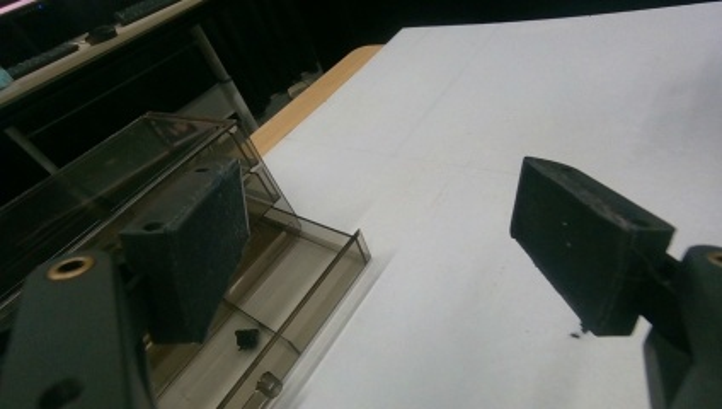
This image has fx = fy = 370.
Going straight from the point at (624, 275) to the box at (281, 282) covers 0.225 meters.
The point at (501, 87) sits 0.369 meters from the camera.
As for the box at (281, 282) and the point at (457, 58), the farther away is the point at (457, 58).
From the viewpoint of this photo, the point at (290, 147) is 0.408 meters away.
